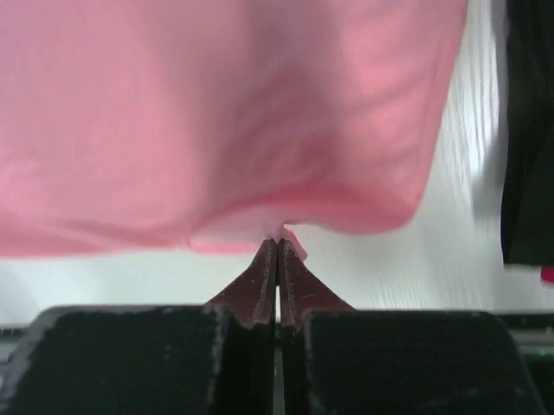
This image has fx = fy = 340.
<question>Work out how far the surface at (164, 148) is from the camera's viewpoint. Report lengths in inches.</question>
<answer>11.8 inches</answer>
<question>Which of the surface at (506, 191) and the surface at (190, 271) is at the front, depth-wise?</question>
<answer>the surface at (506, 191)</answer>
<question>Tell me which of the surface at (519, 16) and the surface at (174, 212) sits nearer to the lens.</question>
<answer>the surface at (519, 16)</answer>
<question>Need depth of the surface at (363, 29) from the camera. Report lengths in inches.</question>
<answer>8.5 inches</answer>
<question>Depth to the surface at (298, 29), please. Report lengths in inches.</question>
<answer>8.9 inches</answer>
